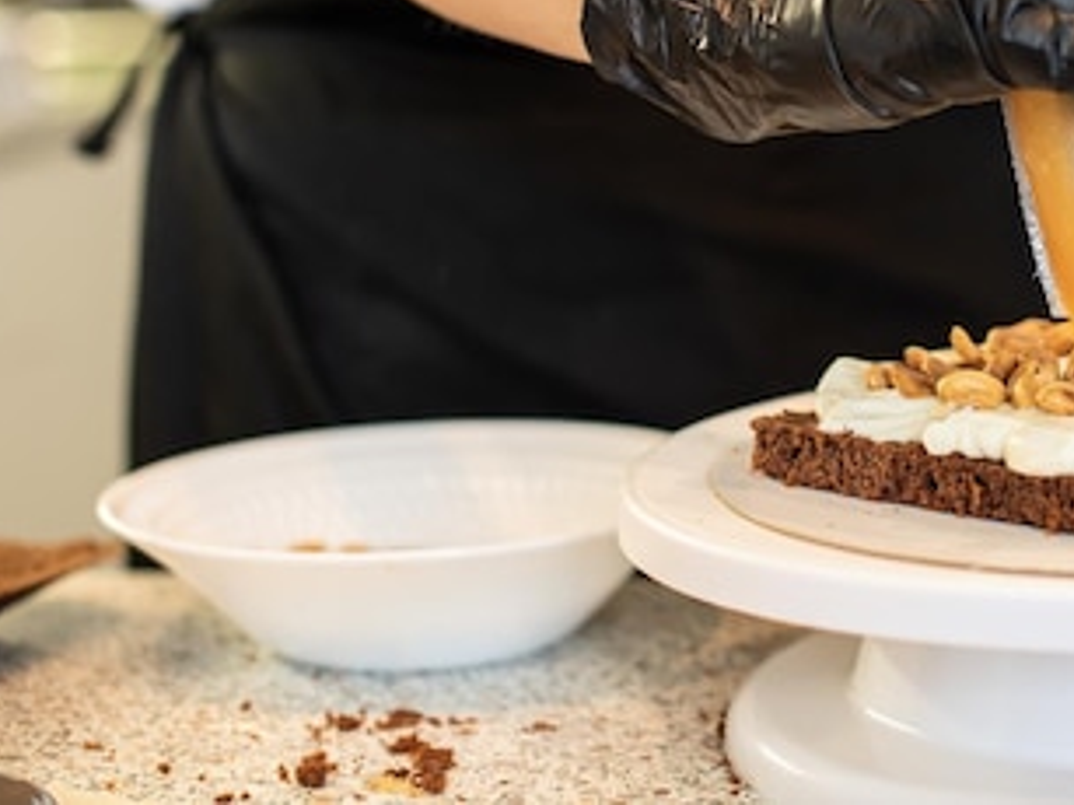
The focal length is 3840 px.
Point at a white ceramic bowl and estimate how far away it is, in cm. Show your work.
Position in the image: (390, 533)
Edge pixels: (117, 533), (613, 533)
Apparent span = 613 - 117 = 496 px
True span ~ 15.4 cm
Depth = focal length * true span / apparent span = 3840 * 15.4 / 496 = 119.2 cm
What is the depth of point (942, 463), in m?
1.043
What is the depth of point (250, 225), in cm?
142.0
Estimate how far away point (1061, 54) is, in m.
0.938
